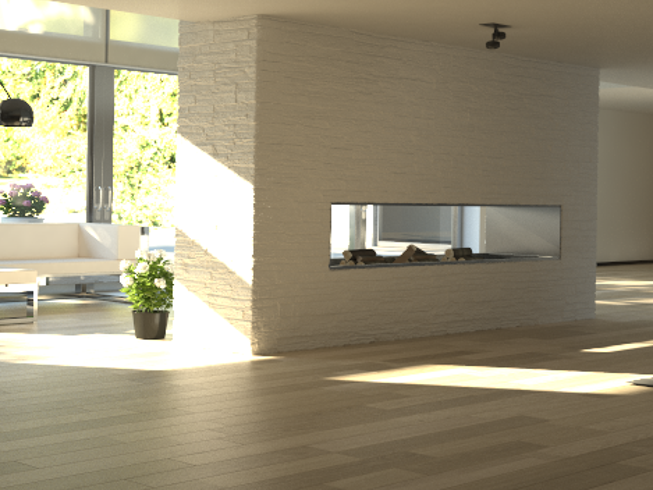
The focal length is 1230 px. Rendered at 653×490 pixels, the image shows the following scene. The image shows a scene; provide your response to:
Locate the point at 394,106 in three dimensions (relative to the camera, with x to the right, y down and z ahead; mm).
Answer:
(436, -889, 7915)

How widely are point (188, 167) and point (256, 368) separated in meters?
1.47

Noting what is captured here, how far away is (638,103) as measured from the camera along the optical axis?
16.4 metres

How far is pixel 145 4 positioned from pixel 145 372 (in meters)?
2.01

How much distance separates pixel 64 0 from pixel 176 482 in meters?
3.46

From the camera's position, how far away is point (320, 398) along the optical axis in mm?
5648

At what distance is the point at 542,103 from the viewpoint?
916 cm

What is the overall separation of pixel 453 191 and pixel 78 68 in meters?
4.23

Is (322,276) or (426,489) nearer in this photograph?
(426,489)

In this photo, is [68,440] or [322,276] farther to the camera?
[322,276]

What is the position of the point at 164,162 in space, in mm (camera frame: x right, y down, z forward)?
(-1557, -798, 11809)

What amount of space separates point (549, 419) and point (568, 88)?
15.3 feet

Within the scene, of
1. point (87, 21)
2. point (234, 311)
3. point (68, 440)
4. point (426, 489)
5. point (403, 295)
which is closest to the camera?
point (426, 489)

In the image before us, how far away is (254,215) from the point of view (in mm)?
7041

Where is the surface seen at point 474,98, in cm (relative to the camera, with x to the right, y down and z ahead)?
(102, -102, 854)

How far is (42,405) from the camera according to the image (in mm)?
5270

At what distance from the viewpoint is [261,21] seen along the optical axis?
276 inches

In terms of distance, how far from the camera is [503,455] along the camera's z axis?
14.8ft

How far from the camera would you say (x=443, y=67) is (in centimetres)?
828

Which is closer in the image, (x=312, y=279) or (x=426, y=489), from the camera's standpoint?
(x=426, y=489)

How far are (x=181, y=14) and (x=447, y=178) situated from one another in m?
2.29

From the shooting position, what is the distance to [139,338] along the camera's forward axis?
773cm

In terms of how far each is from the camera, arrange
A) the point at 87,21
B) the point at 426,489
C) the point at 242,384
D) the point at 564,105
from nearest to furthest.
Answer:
the point at 426,489
the point at 242,384
the point at 564,105
the point at 87,21
